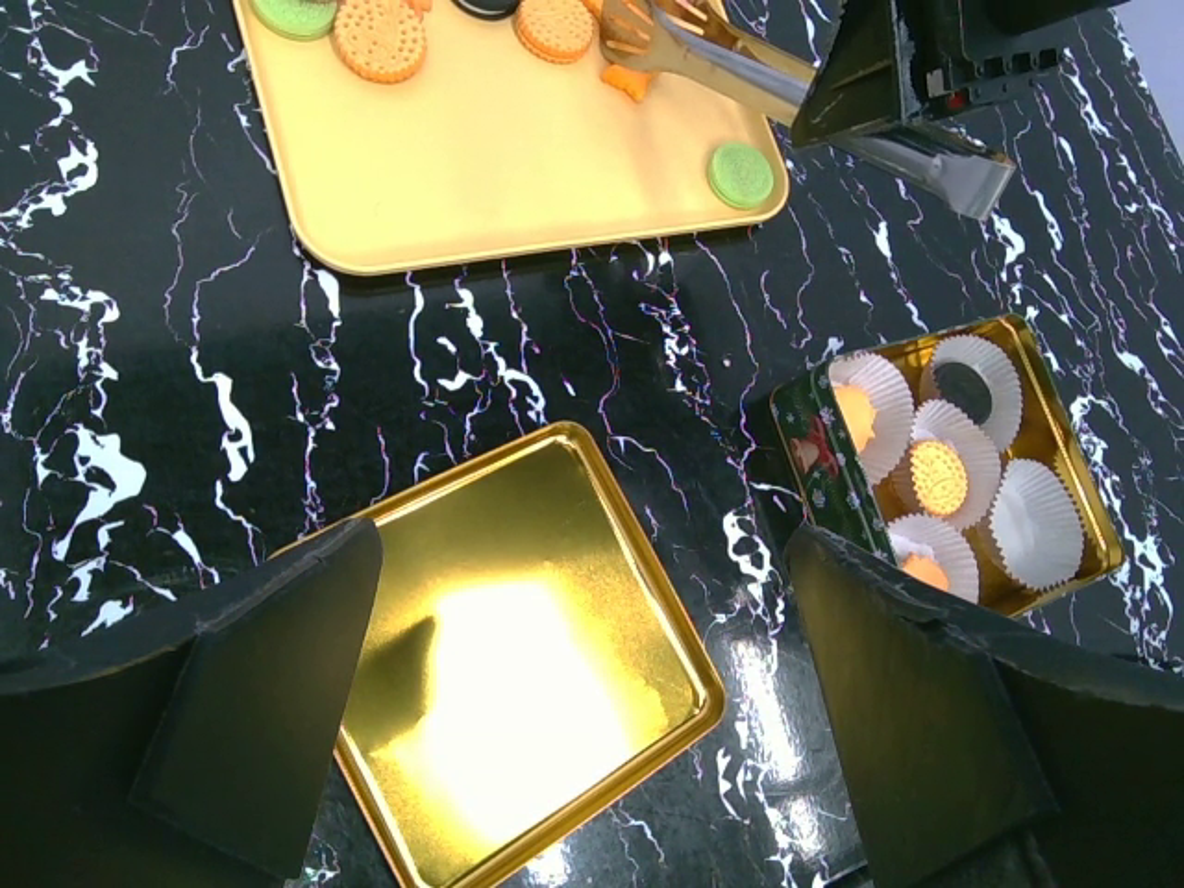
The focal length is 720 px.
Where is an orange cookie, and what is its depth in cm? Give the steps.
Position in the image: (380, 41)
Endpoints: (333, 41), (424, 41)
Size in the image = 424 − 333 = 91 px
Real size ≈ 4.9 cm
Distance from the camera = focal length × real size ÷ size in the image = 720 × 4.9 ÷ 91 = 38.8 cm
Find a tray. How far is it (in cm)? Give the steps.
Position in the image: (504, 152)
Endpoints: (269, 136), (772, 136)
Size in the image = 772 − 269 = 503 px
Real size ≈ 30.8 cm
Distance from the camera = focal length × real size ÷ size in the image = 720 × 30.8 ÷ 503 = 44.1 cm
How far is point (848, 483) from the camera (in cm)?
38.5
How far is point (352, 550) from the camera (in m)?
0.13
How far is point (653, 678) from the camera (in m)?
0.37
